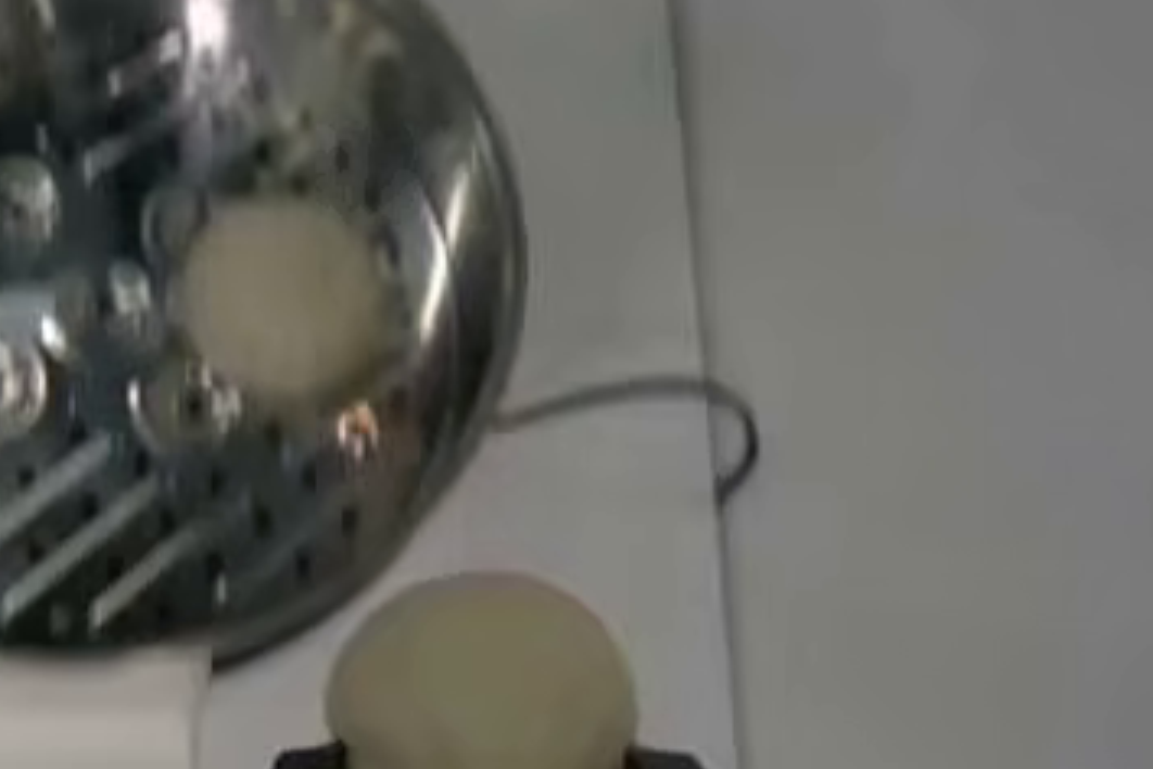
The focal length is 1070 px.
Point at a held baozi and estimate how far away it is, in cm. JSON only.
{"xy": [480, 718], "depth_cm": 21.6}
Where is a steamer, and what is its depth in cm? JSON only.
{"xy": [27, 272], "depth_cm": 41.1}
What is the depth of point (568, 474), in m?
0.600
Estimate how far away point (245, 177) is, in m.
0.436
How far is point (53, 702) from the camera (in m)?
0.319
